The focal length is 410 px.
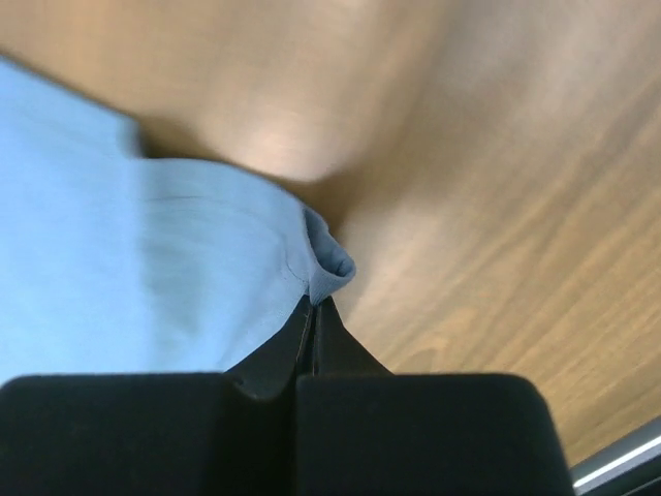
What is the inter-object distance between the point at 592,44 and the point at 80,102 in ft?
0.60

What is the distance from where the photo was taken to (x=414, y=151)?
150 millimetres

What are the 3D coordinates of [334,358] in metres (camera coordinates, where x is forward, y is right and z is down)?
(0.089, 0.000, 0.024)

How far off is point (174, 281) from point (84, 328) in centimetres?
7.5

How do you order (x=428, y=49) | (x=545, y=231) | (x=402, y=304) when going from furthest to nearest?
(x=402, y=304) > (x=545, y=231) > (x=428, y=49)

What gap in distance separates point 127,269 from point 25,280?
0.07m

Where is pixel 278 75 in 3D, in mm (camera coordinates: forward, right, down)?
(143, -20, -62)

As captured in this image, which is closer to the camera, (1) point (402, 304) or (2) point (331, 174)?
(2) point (331, 174)

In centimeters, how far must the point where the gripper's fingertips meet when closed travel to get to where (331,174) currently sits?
5.1

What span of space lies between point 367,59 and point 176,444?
0.439 feet

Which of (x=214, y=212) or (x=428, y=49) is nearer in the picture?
(x=428, y=49)

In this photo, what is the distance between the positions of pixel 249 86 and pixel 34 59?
0.280ft

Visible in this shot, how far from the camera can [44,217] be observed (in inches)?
7.38

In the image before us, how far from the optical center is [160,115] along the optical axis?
157 mm

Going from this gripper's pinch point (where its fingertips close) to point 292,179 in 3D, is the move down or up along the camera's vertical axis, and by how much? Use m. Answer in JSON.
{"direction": "up", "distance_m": 0.048}

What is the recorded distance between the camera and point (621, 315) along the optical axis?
0.17m

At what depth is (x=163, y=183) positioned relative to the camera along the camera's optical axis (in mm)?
167

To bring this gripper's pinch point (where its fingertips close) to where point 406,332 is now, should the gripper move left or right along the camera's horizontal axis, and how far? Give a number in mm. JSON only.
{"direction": "right", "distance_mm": 41}

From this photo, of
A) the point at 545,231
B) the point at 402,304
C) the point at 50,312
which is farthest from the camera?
the point at 50,312

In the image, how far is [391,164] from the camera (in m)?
0.15

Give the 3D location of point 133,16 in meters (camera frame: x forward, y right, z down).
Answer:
(0.140, -0.070, -0.082)

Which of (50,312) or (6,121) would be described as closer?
(6,121)

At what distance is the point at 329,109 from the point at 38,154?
12.7 cm

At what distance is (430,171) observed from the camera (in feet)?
0.50

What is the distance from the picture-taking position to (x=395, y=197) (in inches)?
6.32

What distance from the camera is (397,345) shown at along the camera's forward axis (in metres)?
0.20

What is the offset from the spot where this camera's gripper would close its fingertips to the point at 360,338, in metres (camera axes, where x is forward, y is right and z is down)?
(0.053, 0.020, 0.024)
